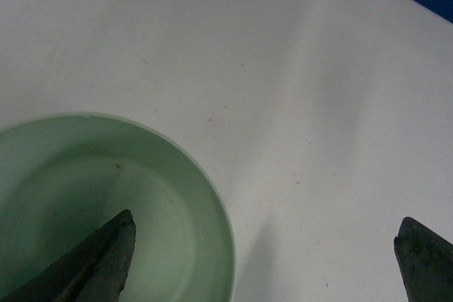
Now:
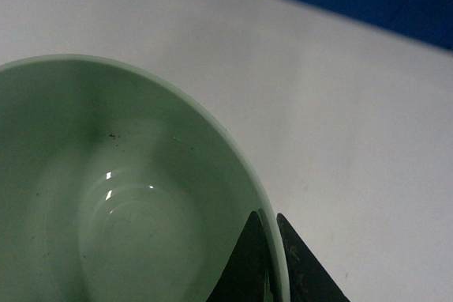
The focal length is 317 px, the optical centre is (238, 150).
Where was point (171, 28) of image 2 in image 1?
out of view
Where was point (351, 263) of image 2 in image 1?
[338, 266]
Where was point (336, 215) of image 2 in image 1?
[329, 207]
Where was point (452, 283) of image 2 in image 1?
hidden
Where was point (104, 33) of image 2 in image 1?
out of view
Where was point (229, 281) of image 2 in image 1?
on the gripper
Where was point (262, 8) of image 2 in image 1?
out of view
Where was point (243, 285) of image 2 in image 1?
on the gripper
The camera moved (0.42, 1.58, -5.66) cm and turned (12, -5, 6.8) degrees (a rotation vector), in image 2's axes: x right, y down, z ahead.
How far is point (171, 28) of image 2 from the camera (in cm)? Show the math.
Same point in image 1: out of view, so can't triangulate
Estimated depth ≈ 27.0 cm
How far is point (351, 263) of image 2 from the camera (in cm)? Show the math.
Same point in image 1: (338, 266)
Lens distortion: small
Corrected for the turn = (338, 266) rotated by (-12, 5, -6.8) degrees = (401, 338)
Disparity in y = 338 − 263 = 75 px
Pixels from centre = 338 − 150 = 188 px
Depth = (focal length × move down − pixels from centre × move ahead) ÷ disparity = (317 × 1.58 − 188 × (-5.66)) ÷ 75 = (500.86 − (-1064.08)) ÷ 75 = 1564.94 ÷ 75 = 20.9 cm
